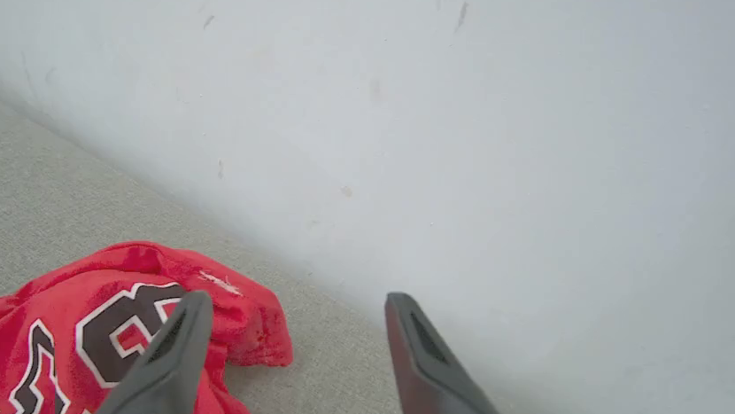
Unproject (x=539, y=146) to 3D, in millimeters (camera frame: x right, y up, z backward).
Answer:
(117, 41, -329)

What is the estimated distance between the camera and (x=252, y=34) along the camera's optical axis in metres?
0.35

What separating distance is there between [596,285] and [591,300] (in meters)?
0.02

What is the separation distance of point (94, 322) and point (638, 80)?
33.4 cm

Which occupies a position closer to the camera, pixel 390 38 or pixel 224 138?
pixel 390 38

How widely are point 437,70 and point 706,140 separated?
6.61 inches

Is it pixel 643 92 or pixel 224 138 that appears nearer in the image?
pixel 643 92

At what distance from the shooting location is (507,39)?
30.1 centimetres

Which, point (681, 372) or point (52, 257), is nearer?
point (52, 257)

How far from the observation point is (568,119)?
31.4 centimetres

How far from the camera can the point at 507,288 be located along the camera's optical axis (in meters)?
0.40

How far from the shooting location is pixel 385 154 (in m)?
0.37

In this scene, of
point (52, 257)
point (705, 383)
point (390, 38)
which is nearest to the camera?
point (52, 257)

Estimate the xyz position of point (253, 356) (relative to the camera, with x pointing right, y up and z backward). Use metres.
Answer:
(-0.070, -0.092, -0.255)

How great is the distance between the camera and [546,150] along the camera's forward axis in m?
0.33

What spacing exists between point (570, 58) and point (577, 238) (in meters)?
0.13

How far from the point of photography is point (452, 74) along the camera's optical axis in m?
0.32

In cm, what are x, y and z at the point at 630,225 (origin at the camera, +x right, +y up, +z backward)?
(18.4, -1.4, -33.7)

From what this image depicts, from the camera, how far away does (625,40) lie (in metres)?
0.28

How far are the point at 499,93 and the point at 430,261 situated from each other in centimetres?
15.7

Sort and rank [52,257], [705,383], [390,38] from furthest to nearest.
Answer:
[705,383] > [390,38] > [52,257]

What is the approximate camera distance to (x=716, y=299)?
34.3 centimetres

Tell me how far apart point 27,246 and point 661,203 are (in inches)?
16.85
